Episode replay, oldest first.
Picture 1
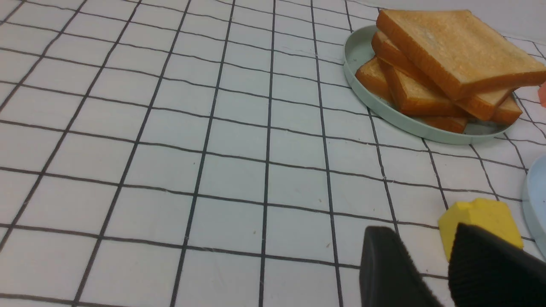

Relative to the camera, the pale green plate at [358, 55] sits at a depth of 16.2 inches.
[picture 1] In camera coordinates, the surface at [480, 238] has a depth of 4.1 inches.
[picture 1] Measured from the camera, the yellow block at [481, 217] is 9.8 inches away.
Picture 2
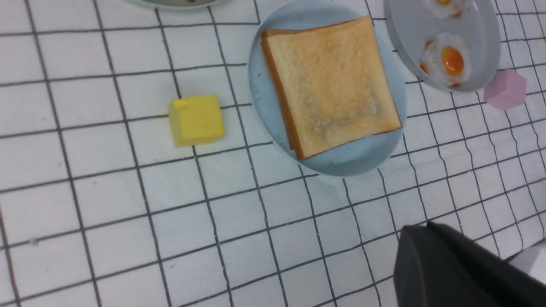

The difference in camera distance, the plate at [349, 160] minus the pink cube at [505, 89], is -3.3 inches.
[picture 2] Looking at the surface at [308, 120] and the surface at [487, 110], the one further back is the surface at [487, 110].
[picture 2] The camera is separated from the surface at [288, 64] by 13.3 inches.
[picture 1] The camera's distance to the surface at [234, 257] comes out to 9.0 inches.
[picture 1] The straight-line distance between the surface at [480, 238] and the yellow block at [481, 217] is 6.5 inches.
